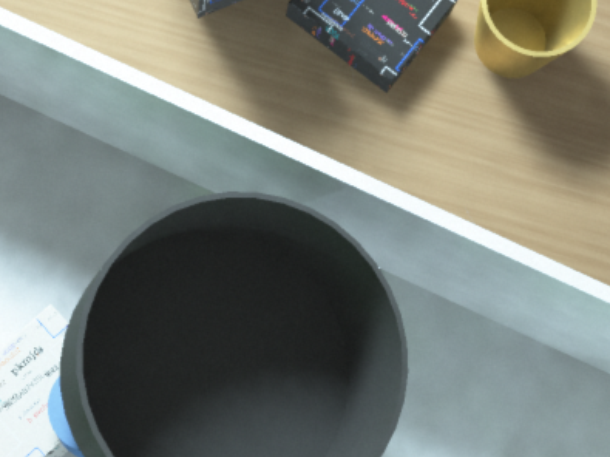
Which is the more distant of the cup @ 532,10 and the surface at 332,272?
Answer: the cup @ 532,10
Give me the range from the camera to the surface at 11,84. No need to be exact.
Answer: 1027 mm
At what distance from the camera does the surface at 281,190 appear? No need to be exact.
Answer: 983 mm
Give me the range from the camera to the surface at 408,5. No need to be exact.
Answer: 1072 mm
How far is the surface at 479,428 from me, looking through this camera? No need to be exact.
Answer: 1052 mm
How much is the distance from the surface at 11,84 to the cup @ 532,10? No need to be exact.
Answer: 334 mm
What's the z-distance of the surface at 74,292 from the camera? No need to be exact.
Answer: 1048 mm
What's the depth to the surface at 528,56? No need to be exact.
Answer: 1019 mm
